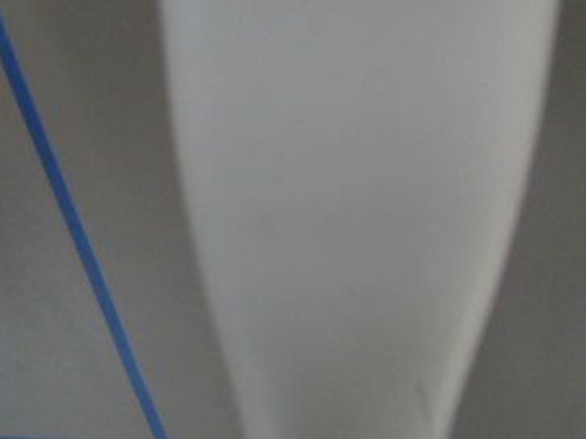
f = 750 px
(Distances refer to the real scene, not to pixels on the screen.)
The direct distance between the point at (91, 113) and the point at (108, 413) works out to 21cm.
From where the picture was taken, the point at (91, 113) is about 36cm away.
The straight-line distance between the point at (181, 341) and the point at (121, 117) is 13cm.
